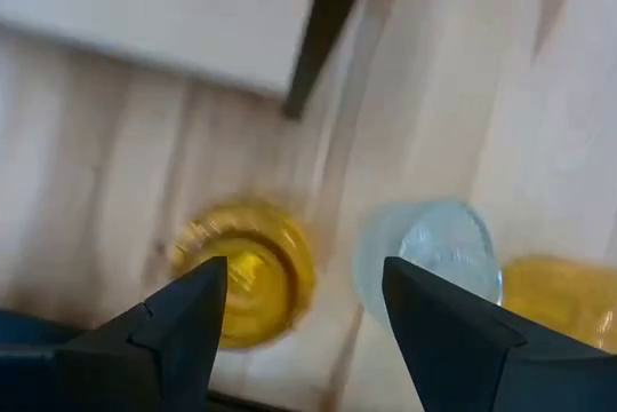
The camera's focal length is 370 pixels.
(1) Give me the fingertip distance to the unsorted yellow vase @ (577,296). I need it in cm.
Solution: about 14.6 cm
